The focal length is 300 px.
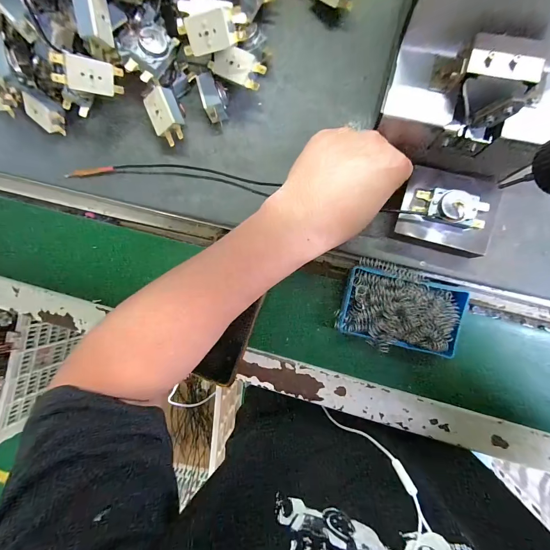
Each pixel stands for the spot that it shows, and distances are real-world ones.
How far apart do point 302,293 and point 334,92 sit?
0.21 m

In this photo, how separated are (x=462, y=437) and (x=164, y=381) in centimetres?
30.7

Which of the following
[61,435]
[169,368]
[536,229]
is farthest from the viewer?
[536,229]

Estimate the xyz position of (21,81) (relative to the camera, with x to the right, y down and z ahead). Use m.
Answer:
(-0.245, -0.187, 0.287)

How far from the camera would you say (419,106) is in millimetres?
229

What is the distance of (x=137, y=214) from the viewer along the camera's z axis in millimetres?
365

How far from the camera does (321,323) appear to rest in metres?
0.34

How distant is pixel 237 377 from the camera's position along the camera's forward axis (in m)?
0.34

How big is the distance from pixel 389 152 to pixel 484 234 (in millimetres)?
128

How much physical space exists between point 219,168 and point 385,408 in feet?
1.04

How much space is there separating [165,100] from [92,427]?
0.956ft

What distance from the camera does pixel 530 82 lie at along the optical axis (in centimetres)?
18.8

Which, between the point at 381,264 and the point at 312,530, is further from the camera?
the point at 381,264

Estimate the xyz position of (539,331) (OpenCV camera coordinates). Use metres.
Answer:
(0.284, 0.061, 0.319)

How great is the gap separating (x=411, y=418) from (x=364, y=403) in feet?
0.17

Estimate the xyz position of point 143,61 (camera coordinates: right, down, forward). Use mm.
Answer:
(-121, -197, 274)

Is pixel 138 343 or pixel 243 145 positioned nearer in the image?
pixel 138 343

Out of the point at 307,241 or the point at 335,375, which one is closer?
the point at 307,241

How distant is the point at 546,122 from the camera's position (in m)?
0.21

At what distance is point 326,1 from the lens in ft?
0.97

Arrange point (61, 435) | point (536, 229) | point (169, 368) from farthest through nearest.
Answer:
point (536, 229) → point (169, 368) → point (61, 435)

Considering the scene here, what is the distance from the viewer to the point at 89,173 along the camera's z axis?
13.15 inches

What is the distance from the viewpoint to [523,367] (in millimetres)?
320
